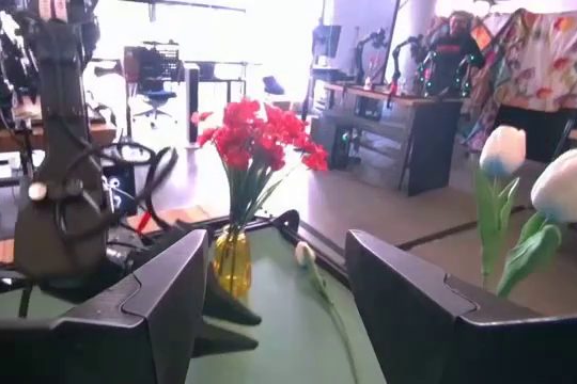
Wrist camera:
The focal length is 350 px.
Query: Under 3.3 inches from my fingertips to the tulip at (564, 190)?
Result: Nope
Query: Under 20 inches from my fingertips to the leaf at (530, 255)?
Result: Yep
